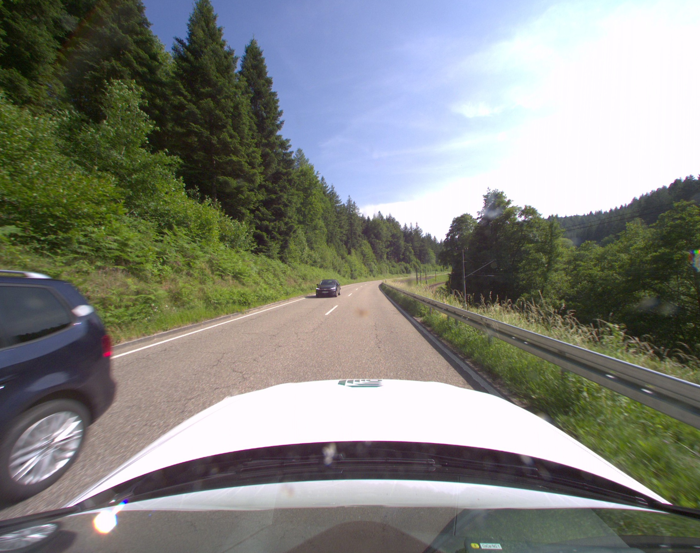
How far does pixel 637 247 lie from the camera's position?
28373 millimetres

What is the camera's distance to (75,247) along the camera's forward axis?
296 inches

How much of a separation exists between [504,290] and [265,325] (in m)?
59.2

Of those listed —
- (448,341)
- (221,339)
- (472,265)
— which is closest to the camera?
(448,341)

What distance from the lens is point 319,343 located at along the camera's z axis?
21.3ft

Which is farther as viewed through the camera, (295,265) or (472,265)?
(472,265)

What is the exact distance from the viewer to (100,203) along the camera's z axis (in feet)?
27.9

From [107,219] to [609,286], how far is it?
48020mm

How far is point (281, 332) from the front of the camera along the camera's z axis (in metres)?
7.94

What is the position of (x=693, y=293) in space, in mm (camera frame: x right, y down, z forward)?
(33427, 1693, 25480)

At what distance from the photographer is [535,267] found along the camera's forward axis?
4445 cm

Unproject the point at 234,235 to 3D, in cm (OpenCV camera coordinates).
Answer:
(-871, -306, 2072)

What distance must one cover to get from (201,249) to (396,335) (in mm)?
11474

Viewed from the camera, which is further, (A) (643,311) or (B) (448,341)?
(A) (643,311)

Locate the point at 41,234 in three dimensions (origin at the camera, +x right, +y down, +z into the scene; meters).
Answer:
(-7.92, -1.08, 7.15)

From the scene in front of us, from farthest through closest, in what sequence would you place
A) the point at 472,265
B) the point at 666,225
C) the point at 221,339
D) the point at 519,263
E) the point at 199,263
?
the point at 472,265 > the point at 519,263 > the point at 666,225 > the point at 199,263 > the point at 221,339

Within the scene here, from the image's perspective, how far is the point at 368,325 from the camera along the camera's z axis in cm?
896

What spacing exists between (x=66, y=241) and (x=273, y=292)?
35.8ft

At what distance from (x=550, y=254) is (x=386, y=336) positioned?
48109 mm

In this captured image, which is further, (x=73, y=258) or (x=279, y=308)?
(x=279, y=308)

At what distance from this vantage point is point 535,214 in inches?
2066

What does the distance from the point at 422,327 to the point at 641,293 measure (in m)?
37.5

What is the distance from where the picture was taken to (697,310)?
2574cm
